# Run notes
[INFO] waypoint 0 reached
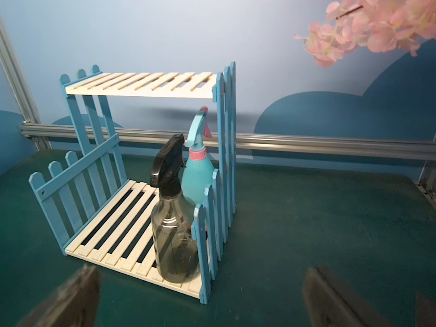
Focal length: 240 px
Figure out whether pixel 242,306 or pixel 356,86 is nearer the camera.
pixel 242,306
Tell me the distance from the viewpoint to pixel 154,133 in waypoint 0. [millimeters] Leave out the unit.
696
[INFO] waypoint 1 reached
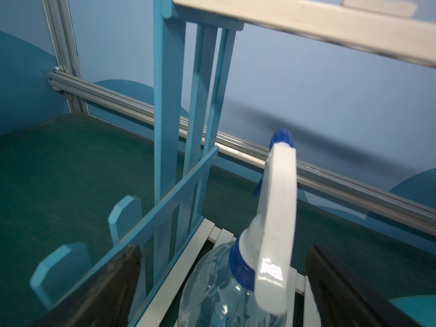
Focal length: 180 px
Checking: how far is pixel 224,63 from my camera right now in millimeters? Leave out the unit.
153
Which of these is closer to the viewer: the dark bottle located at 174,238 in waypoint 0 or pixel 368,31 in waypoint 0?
pixel 368,31 in waypoint 0
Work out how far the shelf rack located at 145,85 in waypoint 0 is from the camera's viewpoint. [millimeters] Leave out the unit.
381
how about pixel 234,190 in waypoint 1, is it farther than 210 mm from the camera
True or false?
True.
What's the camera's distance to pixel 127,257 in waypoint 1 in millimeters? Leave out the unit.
86
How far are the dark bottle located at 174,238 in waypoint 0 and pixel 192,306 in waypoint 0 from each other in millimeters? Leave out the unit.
104
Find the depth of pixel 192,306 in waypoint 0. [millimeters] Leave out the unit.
372
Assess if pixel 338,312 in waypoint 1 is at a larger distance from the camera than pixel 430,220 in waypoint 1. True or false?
False.
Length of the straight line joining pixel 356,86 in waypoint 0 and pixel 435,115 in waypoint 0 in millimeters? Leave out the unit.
180
